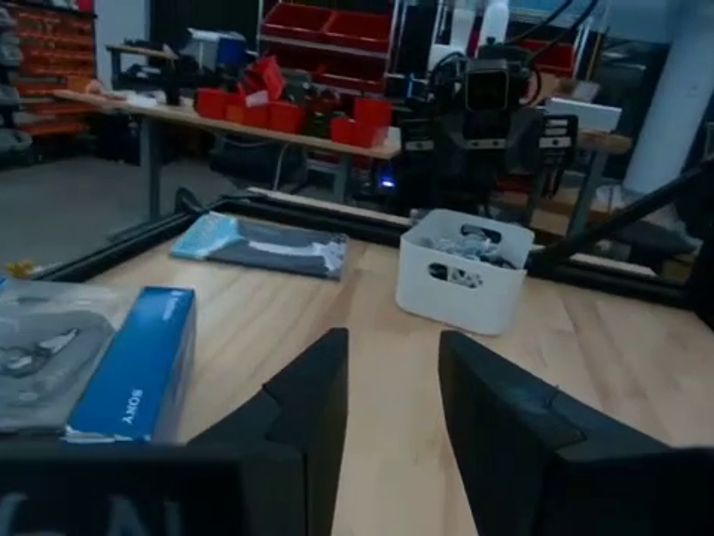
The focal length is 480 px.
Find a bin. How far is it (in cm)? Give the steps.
Pixel: (463, 271)
Opposite edges: (399, 256), (522, 285)
Size in the image = sqrt((522 - 399)^2 + (285 - 256)^2) = 126 px
Physical size ≈ 13.1 cm
Distance from the camera = focal length * physical size / size in the image = 480 * 13.1 / 126 = 49.9 cm
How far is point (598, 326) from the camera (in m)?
0.601
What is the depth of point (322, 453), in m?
0.072
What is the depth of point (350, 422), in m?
0.368
